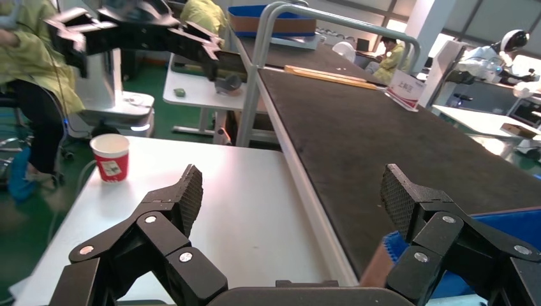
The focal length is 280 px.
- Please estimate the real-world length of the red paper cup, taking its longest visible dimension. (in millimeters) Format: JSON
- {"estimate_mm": 117}
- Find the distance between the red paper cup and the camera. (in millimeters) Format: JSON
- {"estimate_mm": 616}
